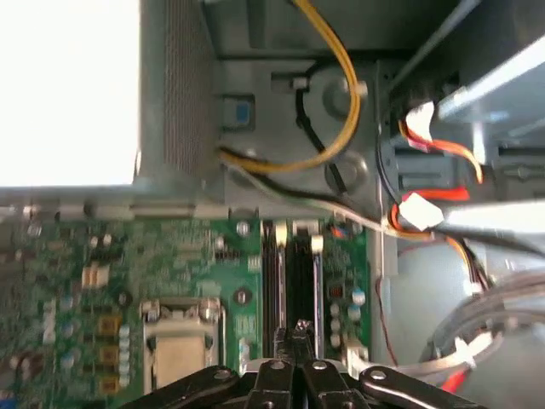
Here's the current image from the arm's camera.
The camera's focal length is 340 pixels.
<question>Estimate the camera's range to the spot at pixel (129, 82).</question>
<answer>Somewhere near 0.074 m.</answer>
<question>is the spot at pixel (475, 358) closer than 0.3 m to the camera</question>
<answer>yep</answer>
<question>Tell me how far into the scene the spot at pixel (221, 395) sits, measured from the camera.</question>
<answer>The spot at pixel (221, 395) sits about 0.096 m away.</answer>
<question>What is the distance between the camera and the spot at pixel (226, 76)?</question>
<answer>About 0.228 m.</answer>
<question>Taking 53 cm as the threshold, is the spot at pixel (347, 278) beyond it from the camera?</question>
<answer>nope</answer>
